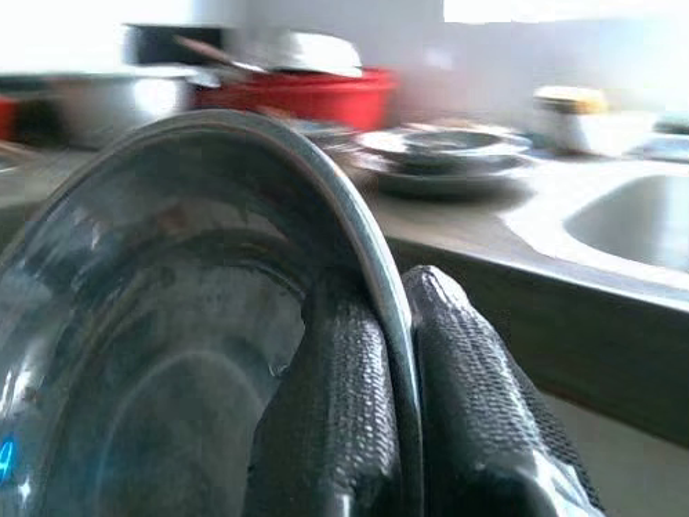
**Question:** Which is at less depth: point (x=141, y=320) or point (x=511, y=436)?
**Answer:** point (x=511, y=436)

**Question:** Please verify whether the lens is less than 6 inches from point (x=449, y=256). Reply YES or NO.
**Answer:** NO

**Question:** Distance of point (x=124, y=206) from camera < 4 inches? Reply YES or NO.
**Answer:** NO

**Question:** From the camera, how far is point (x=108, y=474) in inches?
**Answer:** approx. 6.2 inches

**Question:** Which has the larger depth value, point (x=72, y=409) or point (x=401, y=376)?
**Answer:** point (x=72, y=409)

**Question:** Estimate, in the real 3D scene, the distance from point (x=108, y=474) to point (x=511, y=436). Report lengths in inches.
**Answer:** approx. 5.3 inches

